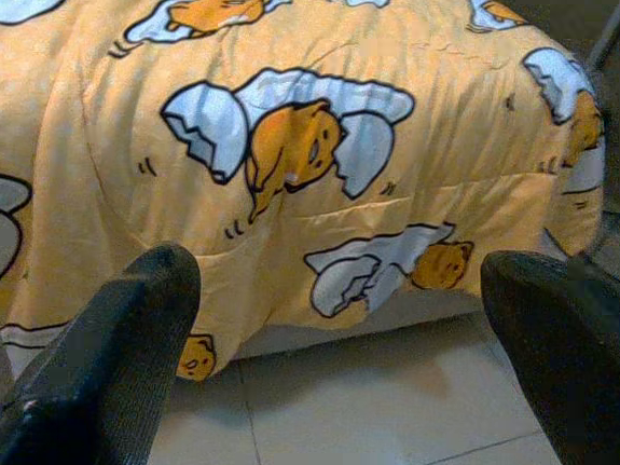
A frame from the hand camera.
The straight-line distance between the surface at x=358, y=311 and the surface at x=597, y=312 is 63.7cm.
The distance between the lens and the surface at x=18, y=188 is 48.8cm.
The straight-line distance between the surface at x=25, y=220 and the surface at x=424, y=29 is 59.9cm.
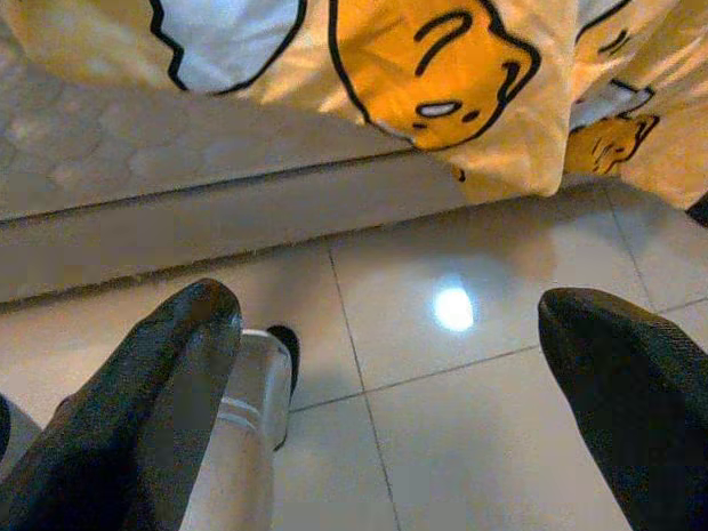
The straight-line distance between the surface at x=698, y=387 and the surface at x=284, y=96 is 32.1cm.
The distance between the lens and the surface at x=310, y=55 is 30.9cm.
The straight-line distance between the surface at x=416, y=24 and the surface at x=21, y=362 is 69.1cm.
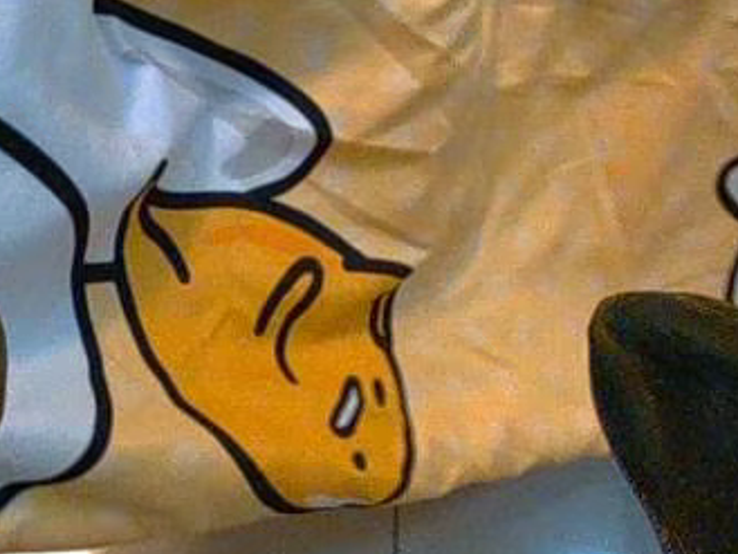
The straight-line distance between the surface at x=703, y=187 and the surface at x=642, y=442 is 35.3cm.
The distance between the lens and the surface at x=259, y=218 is 31.6cm.
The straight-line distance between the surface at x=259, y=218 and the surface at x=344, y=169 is 3.6cm.
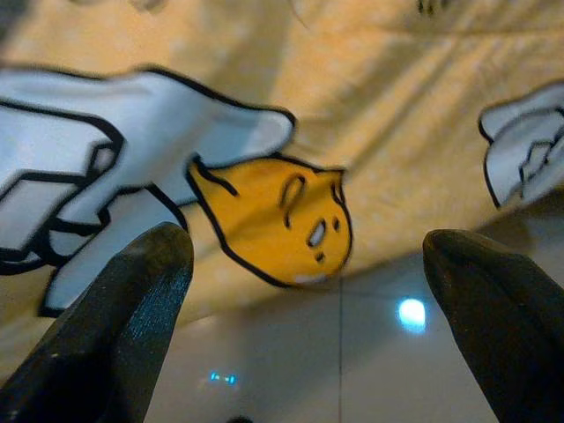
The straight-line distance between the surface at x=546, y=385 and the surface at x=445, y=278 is 3.3cm.
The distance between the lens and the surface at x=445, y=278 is 9.2cm.
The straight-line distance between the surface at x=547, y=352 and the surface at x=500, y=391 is 1.8cm.
